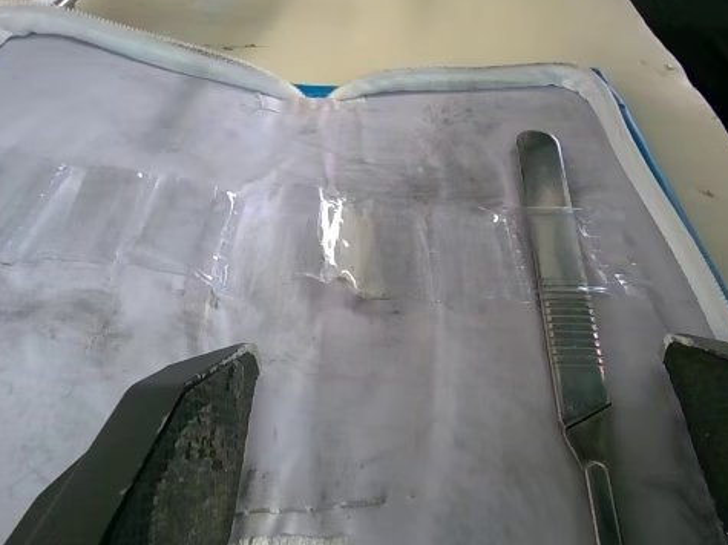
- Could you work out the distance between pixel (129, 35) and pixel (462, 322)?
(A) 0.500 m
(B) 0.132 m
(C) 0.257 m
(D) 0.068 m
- B
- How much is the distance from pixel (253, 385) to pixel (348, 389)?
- 0.016 m
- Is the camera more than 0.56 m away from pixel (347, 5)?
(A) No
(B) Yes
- A
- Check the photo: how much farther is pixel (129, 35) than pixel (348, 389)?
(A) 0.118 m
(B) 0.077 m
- B
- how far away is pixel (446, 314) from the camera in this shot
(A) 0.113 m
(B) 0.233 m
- A
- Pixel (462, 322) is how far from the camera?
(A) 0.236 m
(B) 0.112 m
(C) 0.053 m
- B
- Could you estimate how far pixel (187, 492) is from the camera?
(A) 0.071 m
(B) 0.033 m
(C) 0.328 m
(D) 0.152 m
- A
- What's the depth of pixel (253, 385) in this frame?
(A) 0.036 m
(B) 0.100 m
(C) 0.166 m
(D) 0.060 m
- B
